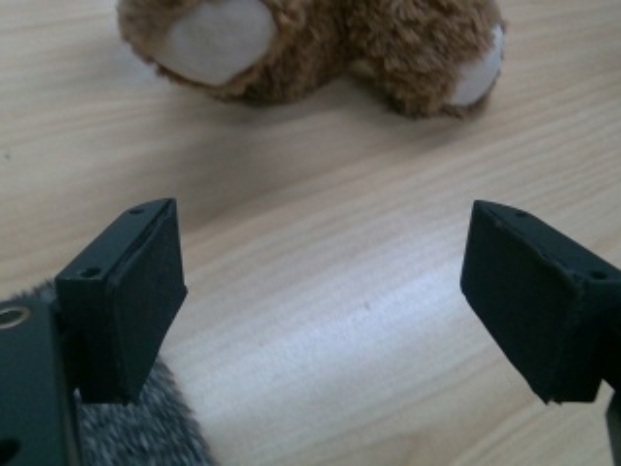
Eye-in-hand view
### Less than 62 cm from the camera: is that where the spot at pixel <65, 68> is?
Yep.

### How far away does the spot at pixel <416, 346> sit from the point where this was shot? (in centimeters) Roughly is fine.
18 cm.

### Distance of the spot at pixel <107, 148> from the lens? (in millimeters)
228 mm.

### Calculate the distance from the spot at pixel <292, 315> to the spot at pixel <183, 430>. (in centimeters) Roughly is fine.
6 cm.

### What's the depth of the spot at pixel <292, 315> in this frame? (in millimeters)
182 mm.

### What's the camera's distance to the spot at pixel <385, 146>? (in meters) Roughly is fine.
0.25 m.

